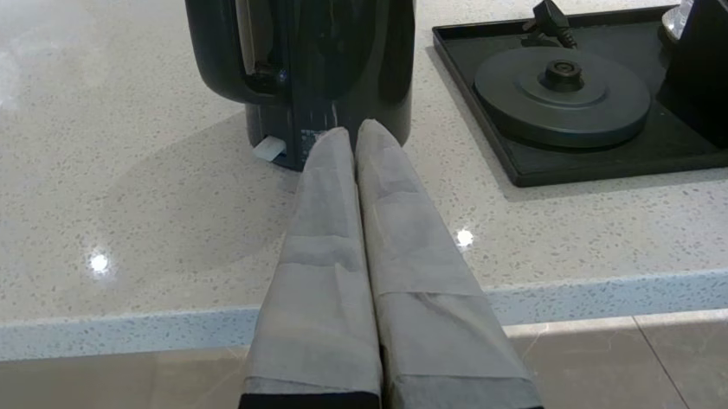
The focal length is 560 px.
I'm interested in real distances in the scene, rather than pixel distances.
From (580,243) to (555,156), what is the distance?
0.297 ft

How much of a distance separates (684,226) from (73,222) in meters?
0.421

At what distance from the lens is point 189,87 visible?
0.529m

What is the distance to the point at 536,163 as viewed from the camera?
1.454ft

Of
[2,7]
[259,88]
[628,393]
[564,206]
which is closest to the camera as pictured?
[259,88]

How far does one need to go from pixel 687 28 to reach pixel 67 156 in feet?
1.741

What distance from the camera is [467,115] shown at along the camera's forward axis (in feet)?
1.631

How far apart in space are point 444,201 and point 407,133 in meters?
0.070

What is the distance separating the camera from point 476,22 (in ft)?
1.941

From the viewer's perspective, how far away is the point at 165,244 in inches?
14.79

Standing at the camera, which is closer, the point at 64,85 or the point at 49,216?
the point at 49,216

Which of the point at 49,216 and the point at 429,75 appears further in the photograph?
the point at 429,75

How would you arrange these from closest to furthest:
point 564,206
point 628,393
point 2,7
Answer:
1. point 564,206
2. point 2,7
3. point 628,393

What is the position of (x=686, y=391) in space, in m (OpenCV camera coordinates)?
(0.661, 0.385, 1.263)

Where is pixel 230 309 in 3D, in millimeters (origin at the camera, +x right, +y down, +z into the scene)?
(-81, 63, 337)

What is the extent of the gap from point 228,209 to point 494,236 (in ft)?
0.605

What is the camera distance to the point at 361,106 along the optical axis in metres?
0.390

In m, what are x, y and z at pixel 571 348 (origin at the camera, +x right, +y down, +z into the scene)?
(0.454, 0.316, 1.325)

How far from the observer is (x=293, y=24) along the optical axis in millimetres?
347

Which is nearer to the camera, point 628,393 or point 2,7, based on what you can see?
point 2,7

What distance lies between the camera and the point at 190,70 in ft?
1.812

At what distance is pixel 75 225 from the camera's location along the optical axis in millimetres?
388

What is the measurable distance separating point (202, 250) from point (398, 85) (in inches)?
7.02
